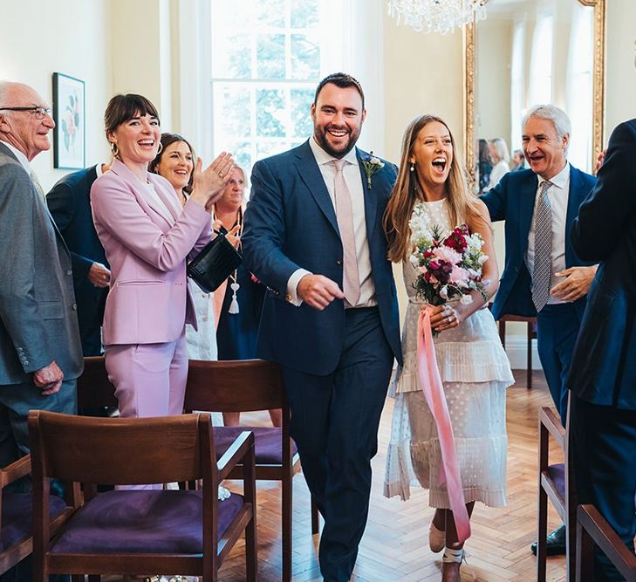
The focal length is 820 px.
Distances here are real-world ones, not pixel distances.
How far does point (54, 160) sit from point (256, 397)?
11.1 ft

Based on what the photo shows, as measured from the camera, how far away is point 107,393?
124 inches

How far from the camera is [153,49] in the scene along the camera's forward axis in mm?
6941

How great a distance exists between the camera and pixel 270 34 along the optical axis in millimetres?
7617

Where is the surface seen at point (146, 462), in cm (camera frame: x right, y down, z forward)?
(-45, 45, 216)

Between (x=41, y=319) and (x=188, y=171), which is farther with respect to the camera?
(x=188, y=171)

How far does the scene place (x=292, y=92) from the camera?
25.1 ft

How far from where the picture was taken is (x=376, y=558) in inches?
140

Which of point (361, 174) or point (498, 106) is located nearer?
point (361, 174)

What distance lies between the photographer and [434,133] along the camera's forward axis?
3176 millimetres

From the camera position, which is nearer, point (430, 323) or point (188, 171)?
point (430, 323)

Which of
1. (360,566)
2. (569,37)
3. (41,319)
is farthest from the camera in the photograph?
(569,37)

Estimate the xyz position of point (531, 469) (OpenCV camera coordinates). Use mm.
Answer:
(1252, 1042, 4820)

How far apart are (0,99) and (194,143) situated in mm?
4501

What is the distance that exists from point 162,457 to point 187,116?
5613 millimetres

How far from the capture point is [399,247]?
3.09 metres

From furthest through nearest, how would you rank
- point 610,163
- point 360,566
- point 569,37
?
1. point 569,37
2. point 360,566
3. point 610,163

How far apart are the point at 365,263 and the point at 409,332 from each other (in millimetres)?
384

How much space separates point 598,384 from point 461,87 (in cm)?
539

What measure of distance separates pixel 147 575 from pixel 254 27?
6217 mm

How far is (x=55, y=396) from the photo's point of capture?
9.55 ft

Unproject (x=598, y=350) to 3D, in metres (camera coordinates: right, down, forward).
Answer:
(0.82, 0.17, 2.39)

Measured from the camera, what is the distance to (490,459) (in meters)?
3.20
